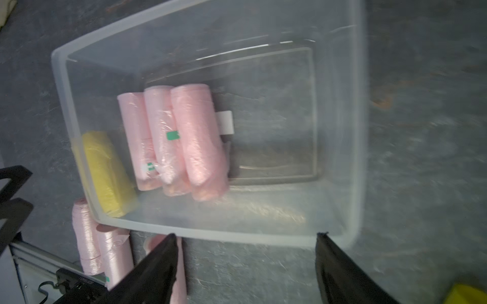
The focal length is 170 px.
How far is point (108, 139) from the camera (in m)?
0.288
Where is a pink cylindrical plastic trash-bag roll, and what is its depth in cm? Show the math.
Position in the image: (205, 158)
Opposite edges: (182, 145), (220, 137)
Span in pixels = sqrt((220 - 182)**2 + (145 - 137)**2) = 39 px
Actual span ~ 4.8 cm
Depth = focal length * actual span / span in pixels = 170 * 4.8 / 39 = 20.9 cm
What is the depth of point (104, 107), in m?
0.300
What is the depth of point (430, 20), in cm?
16.5
